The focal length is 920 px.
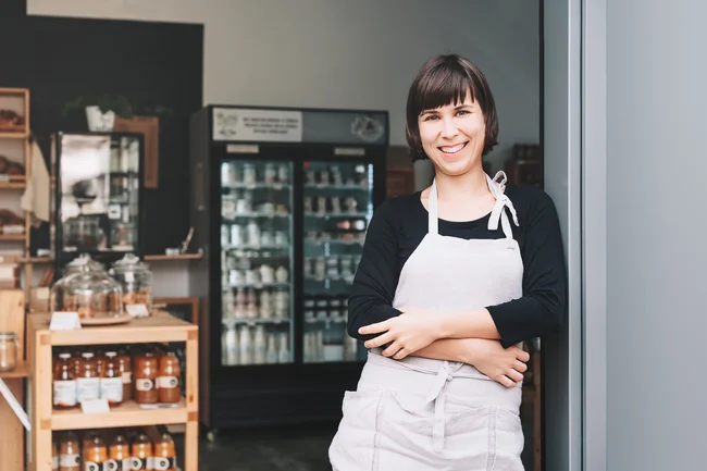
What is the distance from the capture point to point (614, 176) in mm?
2359

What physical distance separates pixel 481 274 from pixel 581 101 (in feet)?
2.04

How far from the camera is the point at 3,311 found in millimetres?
4141

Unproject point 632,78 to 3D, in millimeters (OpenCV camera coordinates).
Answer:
(691, -388, 2268)

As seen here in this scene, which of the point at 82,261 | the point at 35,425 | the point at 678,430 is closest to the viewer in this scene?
the point at 678,430

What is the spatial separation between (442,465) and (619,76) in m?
1.07

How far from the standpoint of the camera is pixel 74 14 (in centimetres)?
501

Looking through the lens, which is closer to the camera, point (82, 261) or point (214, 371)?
point (82, 261)

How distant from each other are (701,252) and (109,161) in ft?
14.1

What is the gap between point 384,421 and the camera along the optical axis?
6.94 feet

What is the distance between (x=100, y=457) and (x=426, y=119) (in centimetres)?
223

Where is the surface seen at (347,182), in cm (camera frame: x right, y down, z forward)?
(-4, -40, 688)

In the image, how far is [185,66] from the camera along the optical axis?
19.7ft

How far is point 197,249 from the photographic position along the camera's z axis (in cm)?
614

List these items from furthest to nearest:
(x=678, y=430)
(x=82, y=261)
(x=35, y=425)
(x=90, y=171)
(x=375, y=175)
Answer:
(x=375, y=175), (x=90, y=171), (x=82, y=261), (x=35, y=425), (x=678, y=430)

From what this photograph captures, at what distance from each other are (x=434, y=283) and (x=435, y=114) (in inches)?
15.7

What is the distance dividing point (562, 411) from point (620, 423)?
0.17 meters

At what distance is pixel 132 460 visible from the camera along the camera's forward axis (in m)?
3.73

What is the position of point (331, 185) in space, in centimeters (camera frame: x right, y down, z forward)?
(-17, -37, 680)

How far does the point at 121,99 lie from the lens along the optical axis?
557 cm

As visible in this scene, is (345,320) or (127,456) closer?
(127,456)

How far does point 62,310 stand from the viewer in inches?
160

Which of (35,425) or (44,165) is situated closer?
(35,425)
